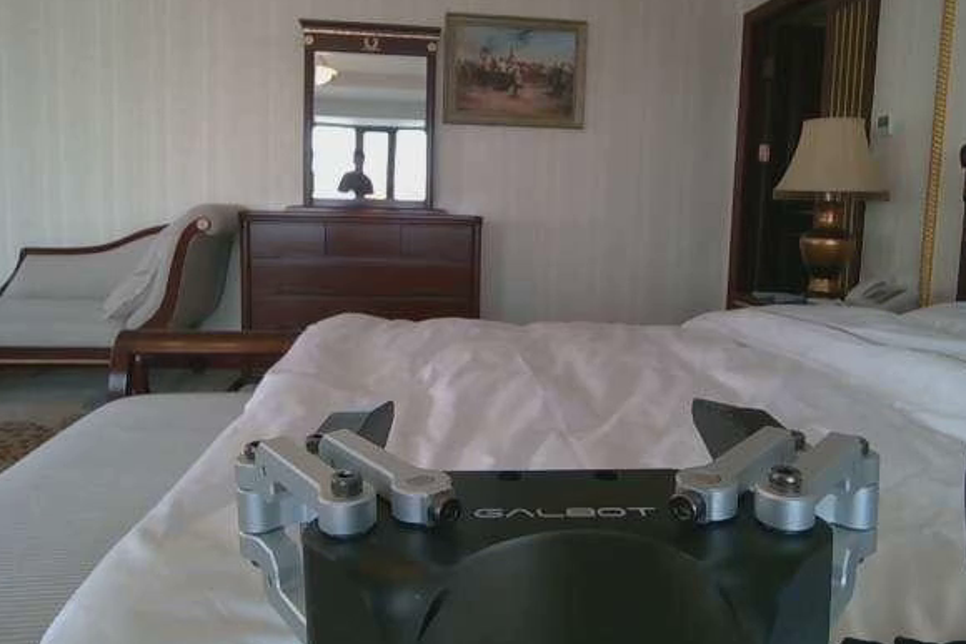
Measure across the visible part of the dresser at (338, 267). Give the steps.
Real size ≈ 113.0 cm
Edge pixels: (243, 269), (479, 265)
Apparent size = √((479 - 243)² + (269 - 265)²) = 236 px
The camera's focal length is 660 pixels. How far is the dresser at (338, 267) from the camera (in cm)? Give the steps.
Depth = focal length · real size / apparent size = 660 · 113.0 / 236 = 316.0 cm
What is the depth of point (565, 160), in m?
3.805
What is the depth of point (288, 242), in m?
3.144
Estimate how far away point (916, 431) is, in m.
0.988
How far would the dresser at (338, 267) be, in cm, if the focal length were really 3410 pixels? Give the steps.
Depth = focal length · real size / apparent size = 3410 · 113.0 / 236 = 1632.8 cm
